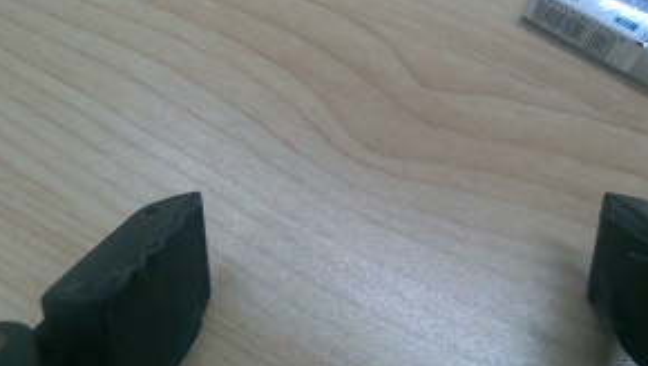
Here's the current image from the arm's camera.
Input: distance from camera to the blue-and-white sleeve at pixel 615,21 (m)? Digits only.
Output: 0.120
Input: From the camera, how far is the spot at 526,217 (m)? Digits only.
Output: 0.108
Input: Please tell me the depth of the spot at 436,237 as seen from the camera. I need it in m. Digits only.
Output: 0.107
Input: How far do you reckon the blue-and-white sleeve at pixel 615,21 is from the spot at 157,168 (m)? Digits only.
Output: 0.121
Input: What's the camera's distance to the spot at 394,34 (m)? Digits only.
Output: 0.138
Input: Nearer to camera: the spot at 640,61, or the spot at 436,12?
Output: spot at 640,61
